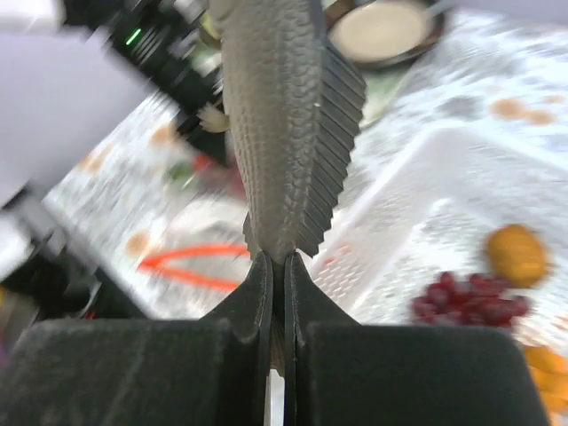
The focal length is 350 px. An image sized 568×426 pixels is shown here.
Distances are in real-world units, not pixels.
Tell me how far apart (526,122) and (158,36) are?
47.0 cm

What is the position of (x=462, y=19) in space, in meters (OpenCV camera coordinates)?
(0.298, -0.328, 0.575)

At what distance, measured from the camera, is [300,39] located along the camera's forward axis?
11.2 centimetres

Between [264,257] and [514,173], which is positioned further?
[514,173]

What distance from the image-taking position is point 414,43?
1.806 feet

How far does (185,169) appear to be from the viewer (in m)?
0.58

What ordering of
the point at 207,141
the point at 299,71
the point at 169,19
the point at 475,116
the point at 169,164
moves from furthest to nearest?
the point at 169,164, the point at 475,116, the point at 207,141, the point at 169,19, the point at 299,71

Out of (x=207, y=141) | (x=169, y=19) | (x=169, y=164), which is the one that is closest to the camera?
(x=169, y=19)

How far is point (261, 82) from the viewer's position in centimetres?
11.5

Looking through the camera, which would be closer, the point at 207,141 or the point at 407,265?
the point at 407,265

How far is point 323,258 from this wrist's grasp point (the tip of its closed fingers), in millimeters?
195

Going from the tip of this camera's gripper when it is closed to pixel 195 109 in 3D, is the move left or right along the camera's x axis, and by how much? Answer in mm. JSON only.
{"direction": "left", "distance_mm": 104}

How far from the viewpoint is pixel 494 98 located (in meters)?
0.49

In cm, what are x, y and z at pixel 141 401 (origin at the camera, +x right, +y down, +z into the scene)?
(-1.2, 1.6, 2.9)

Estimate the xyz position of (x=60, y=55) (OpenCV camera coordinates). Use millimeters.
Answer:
(-389, -281, 599)

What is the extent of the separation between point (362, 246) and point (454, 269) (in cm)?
11.3

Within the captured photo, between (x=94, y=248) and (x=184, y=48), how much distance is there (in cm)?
34.2

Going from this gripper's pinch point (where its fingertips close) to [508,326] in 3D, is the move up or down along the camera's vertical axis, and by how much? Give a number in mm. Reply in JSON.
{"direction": "down", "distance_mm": 82}

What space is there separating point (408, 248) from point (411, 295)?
59 mm

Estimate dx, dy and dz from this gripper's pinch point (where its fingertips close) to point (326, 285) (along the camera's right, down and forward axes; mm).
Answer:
(46, 53, 220)

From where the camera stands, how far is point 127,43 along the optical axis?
349mm

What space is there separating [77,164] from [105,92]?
15.4 cm

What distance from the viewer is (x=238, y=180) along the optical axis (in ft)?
1.75

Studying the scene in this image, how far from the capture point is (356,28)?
60.5cm

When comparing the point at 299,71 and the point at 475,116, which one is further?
the point at 475,116

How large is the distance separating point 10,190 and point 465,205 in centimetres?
77.5

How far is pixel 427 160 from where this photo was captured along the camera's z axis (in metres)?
0.39
